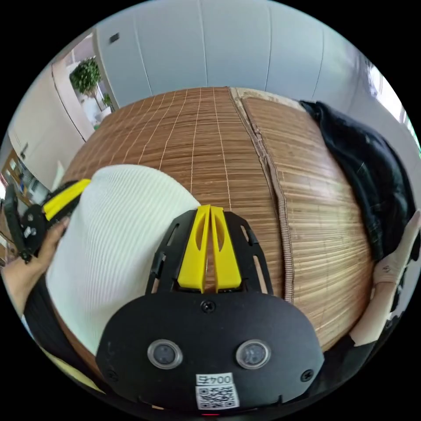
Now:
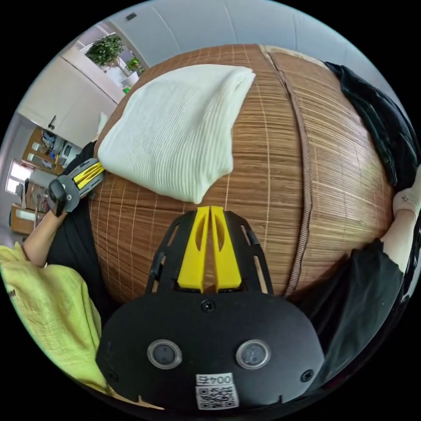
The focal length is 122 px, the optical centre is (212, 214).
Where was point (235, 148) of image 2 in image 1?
hidden
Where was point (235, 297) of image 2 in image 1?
on the gripper
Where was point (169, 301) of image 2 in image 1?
on the gripper
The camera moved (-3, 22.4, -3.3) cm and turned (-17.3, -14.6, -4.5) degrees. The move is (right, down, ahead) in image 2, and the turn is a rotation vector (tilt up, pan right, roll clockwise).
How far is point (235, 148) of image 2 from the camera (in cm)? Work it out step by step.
Same point in image 1: hidden, so can't triangulate
Depth by eye ≈ 20.5 cm
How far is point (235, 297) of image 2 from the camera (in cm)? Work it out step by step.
Same point in image 1: it moves with the camera, so can't triangulate
Depth by eye ≈ 4.7 cm
